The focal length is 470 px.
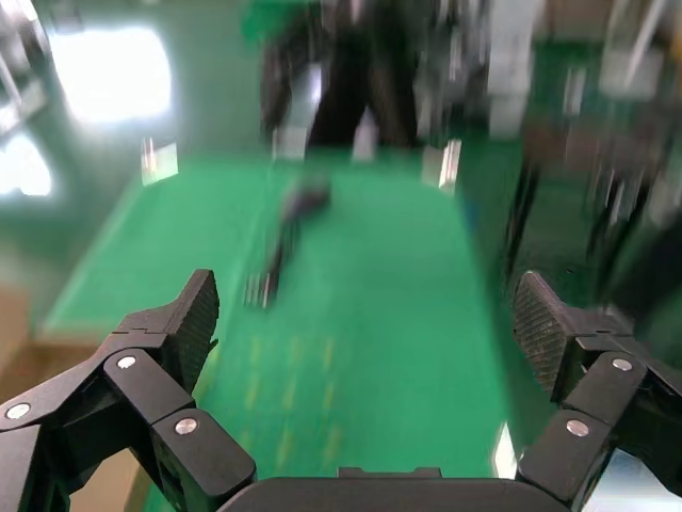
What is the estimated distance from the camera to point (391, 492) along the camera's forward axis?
0.232ft

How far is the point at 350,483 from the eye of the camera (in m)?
0.072

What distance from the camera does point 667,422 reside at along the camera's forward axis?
0.097 meters

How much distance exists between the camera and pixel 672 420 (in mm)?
96

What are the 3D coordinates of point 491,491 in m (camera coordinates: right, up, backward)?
(0.023, -0.036, -0.071)

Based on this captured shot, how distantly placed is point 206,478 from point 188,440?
0.033 feet

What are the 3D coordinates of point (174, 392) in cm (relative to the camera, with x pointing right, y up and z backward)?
(-3.4, -2.8, -9.4)

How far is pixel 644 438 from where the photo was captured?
4.03 inches

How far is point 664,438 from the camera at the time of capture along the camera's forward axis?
9.9 centimetres

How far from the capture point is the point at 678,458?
97 mm

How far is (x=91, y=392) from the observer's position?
0.332ft

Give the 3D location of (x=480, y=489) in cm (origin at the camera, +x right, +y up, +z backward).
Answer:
(2.2, -3.6, -7.1)

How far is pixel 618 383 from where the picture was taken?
9.7 cm
